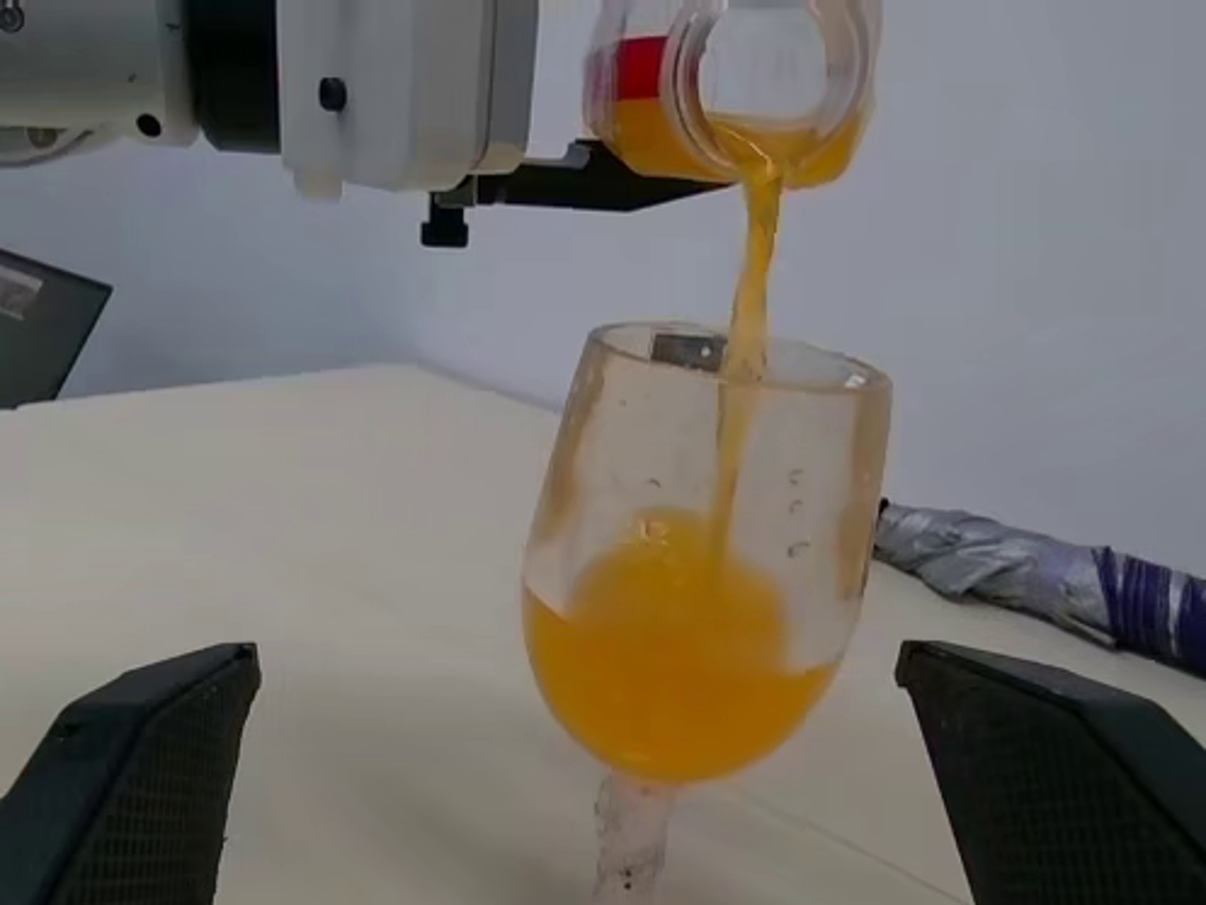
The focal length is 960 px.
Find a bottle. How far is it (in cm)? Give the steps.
Position in the image: (697, 83)
Edge pixels: (586, 94), (872, 94)
Apparent span = 872 - 586 = 286 px
Physical span ≈ 5.9 cm
Depth = focal length × physical span / apparent span = 960 × 5.9 / 286 = 19.8 cm
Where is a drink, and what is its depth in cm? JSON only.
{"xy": [666, 673], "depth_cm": 19.2}
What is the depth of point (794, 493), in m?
0.18
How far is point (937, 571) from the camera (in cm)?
54.5
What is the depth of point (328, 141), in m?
0.17
